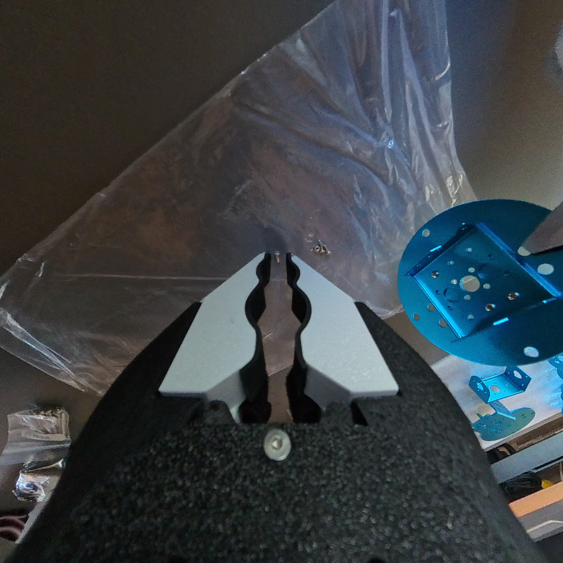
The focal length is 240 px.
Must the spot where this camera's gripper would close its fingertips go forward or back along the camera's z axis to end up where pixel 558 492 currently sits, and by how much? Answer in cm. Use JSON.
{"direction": "forward", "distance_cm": 53.0}

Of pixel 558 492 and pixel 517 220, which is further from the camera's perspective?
pixel 558 492

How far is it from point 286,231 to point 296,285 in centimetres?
5.4

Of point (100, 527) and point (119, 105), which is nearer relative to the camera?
point (100, 527)

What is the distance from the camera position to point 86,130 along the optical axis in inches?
4.26

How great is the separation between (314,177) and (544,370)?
14.44 inches

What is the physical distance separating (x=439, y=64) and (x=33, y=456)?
0.401 meters

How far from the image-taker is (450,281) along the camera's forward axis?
0.412 ft

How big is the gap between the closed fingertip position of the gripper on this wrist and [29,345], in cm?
17.7

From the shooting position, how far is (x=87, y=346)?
0.166 meters

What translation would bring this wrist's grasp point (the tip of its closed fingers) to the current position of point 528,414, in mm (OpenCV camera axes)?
(349, 203, 181)

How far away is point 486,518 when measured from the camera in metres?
0.042

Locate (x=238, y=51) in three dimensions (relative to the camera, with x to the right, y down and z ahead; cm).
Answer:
(-1.9, -10.1, 10.4)

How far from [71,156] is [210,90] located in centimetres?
7.3

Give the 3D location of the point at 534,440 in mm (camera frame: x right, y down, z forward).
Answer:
(1596, 1002, 1488)

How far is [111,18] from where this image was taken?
0.305 ft

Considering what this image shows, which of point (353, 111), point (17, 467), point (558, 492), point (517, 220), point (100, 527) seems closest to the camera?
point (100, 527)

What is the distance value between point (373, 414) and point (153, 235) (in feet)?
0.452

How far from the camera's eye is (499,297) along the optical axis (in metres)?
0.108

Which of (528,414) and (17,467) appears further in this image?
(528,414)

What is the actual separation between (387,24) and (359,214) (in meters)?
0.086

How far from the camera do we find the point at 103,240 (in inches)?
5.24

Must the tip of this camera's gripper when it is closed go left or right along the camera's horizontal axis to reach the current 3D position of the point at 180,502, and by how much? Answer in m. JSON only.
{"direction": "left", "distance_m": 0.017}

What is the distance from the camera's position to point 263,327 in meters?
0.184

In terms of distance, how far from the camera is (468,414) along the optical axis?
306 millimetres

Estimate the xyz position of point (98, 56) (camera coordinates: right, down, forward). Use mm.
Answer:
(-75, -93, 97)

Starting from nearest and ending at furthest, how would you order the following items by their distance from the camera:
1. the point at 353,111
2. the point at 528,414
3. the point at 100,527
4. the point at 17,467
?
1. the point at 100,527
2. the point at 353,111
3. the point at 17,467
4. the point at 528,414
